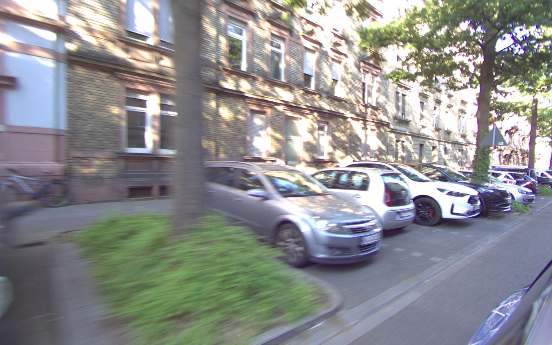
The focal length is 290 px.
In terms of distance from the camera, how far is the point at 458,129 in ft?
97.6

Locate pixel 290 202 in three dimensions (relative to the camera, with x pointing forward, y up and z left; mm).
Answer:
(4355, -495, -273)

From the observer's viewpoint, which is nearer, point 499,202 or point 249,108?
point 499,202

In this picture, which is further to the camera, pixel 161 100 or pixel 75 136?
pixel 161 100

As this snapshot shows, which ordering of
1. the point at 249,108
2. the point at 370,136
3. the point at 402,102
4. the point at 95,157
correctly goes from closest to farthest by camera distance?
1. the point at 95,157
2. the point at 249,108
3. the point at 370,136
4. the point at 402,102

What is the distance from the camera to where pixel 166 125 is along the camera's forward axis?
1465 centimetres

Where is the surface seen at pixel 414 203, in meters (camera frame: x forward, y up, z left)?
(6.45, -0.75, -3.21)

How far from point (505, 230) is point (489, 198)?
1992 millimetres

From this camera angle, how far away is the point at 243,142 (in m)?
12.2

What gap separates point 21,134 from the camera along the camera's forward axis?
7.42 meters

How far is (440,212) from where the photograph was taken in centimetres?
727

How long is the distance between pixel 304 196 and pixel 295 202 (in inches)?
12.7

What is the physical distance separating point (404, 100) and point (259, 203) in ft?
68.7

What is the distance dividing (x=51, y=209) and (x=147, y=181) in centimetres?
271

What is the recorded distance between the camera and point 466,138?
1232 inches

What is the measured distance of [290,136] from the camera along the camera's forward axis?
14215mm

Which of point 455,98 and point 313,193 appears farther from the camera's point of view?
point 455,98

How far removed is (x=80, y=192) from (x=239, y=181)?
563 centimetres

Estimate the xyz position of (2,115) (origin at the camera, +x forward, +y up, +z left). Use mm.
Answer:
(7155, 1305, 6772)

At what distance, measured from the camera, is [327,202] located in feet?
14.4

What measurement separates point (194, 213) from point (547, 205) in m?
14.9

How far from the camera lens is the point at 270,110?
1308 cm

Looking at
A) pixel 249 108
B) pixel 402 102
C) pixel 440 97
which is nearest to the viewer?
pixel 249 108
